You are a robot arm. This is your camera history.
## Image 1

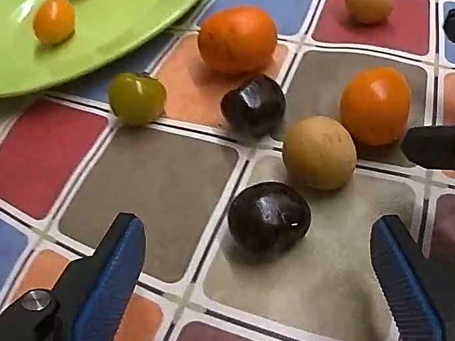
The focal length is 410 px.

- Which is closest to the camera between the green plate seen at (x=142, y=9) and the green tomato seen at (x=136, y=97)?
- the green tomato
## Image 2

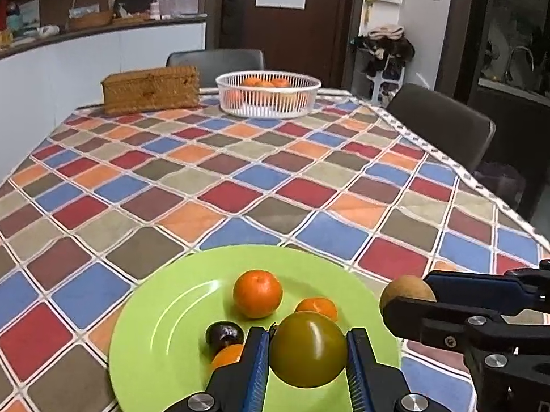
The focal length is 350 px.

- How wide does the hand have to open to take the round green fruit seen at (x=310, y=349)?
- 2.6 cm
